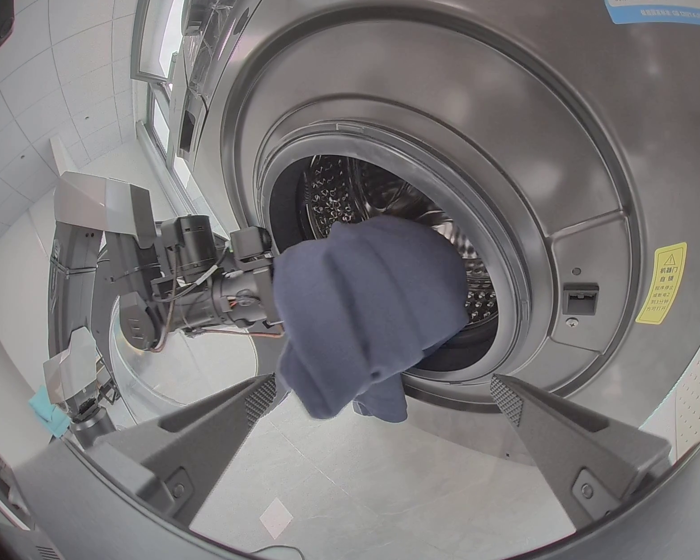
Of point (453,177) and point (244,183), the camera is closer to point (453,177).
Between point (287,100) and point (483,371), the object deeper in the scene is point (483,371).
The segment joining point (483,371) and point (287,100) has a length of 29.1 centimetres.
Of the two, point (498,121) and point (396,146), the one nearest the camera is point (498,121).
